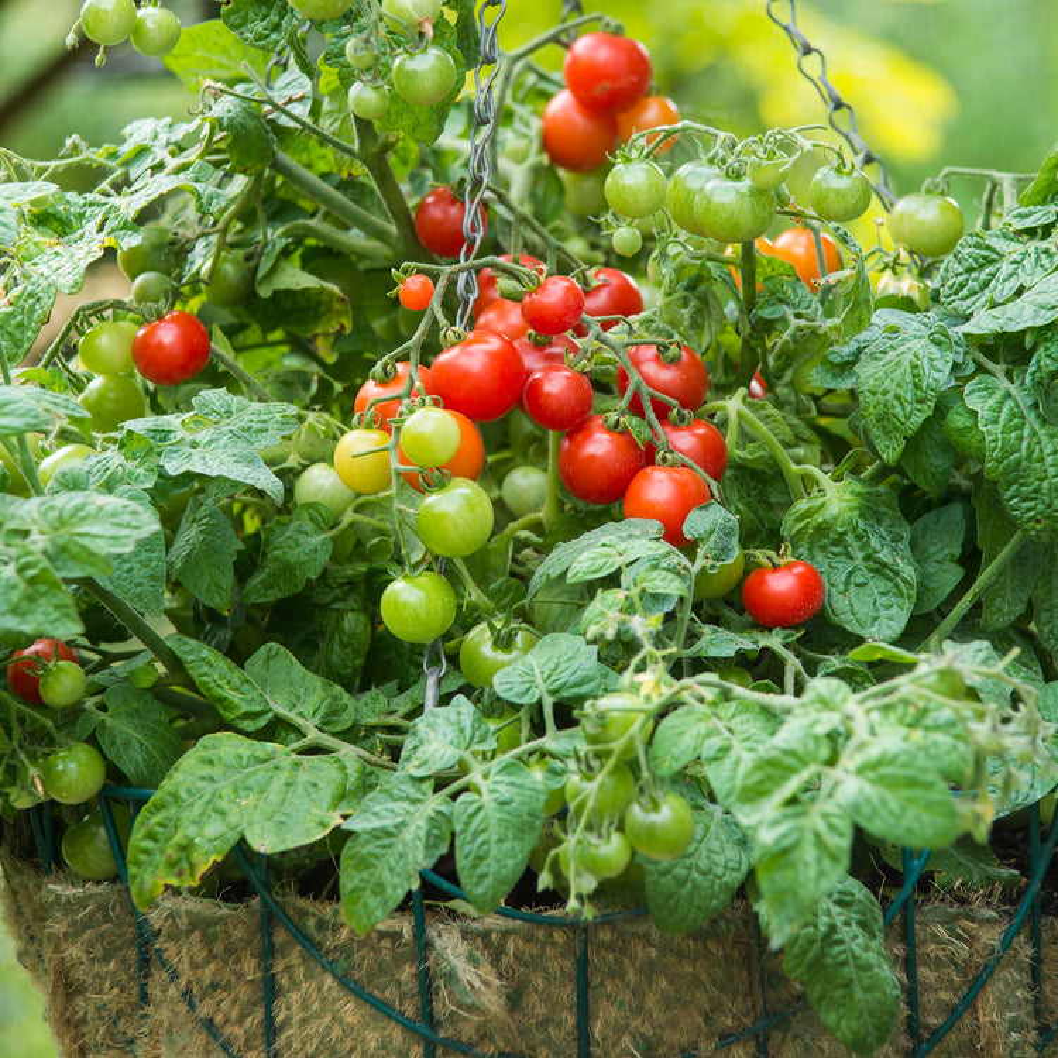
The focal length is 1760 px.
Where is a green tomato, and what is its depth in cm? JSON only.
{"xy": [490, 653], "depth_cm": 53.5}
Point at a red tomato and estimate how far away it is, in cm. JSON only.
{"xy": [478, 375], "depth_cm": 54.5}
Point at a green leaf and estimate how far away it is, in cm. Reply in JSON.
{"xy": [230, 809], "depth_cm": 50.3}
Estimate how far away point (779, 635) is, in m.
0.543
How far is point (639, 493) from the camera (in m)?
0.547
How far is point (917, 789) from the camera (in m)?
0.411
